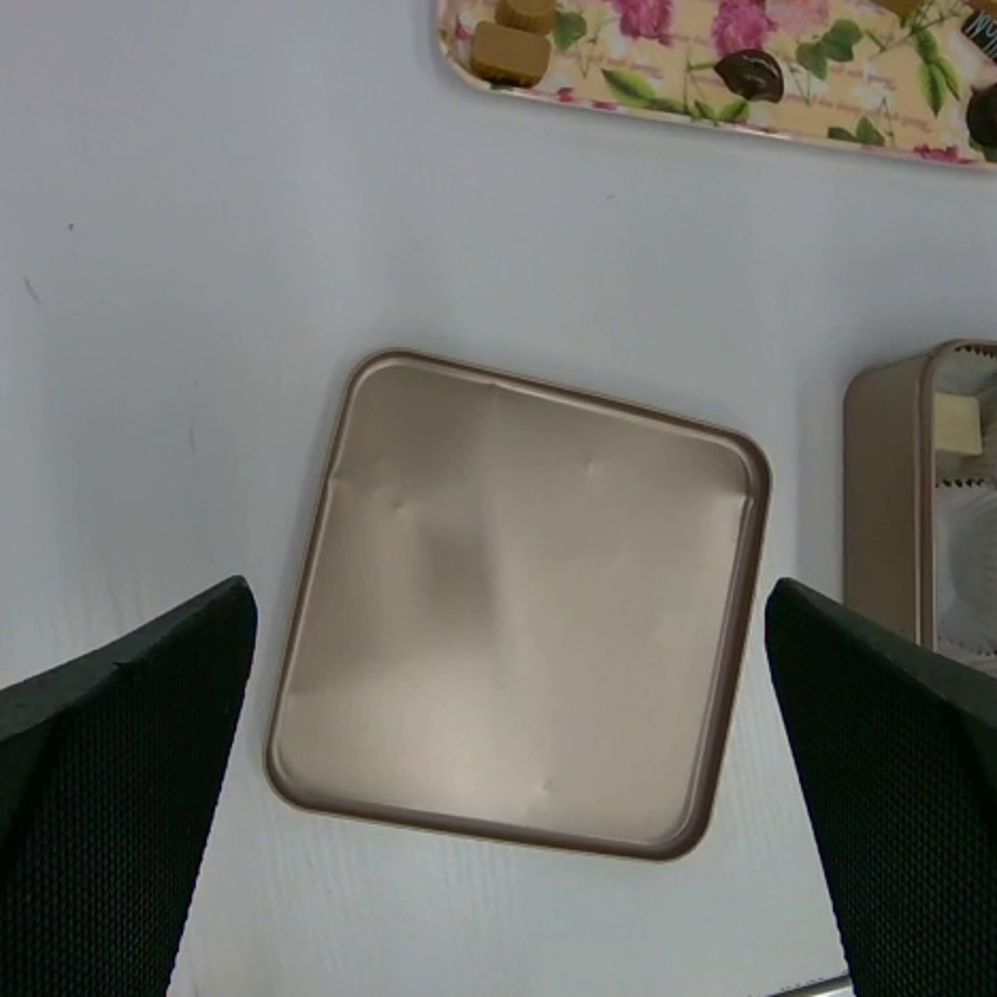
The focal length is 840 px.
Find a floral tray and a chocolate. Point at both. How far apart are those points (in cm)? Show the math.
Floral tray: at (878, 82), depth ≈ 39.0 cm
Chocolate: at (750, 71), depth ≈ 37.3 cm
Offset across the image ≈ 6.5 cm
Depth offset = 39.0 − 37.3 = 1.7 cm
Distance = √(offset across the image² + depth offset²) = √(6.5² + 1.7²) = 6.7 cm
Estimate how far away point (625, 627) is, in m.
0.359
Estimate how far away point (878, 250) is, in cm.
39.0
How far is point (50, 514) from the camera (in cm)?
31.6
